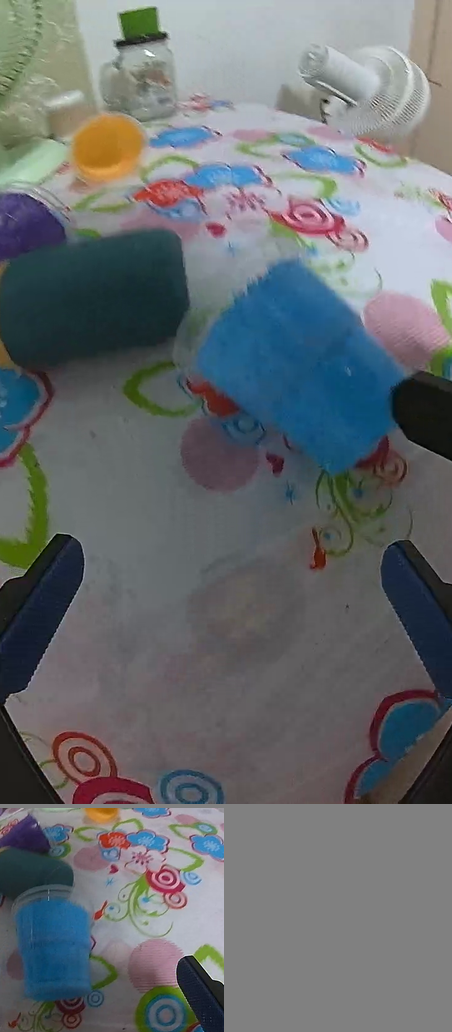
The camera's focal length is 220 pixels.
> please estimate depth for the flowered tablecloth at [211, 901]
246 mm
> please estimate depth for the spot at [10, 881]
228 mm
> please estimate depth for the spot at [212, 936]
216 mm
